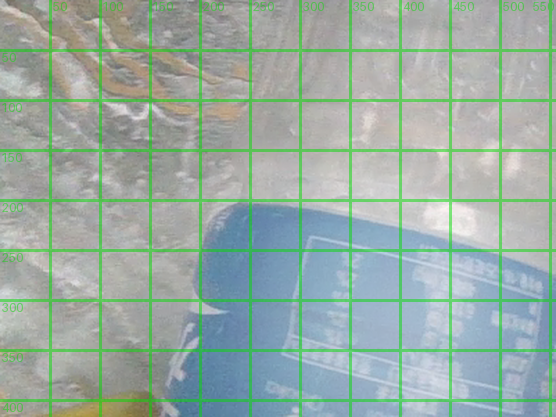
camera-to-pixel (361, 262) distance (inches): 3
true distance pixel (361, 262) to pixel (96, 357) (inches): 3
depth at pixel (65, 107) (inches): 5
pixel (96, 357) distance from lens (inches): 5
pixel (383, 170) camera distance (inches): 3
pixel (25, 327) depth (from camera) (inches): 5
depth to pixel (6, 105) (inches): 5
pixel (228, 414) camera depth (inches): 3
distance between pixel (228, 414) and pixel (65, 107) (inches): 3
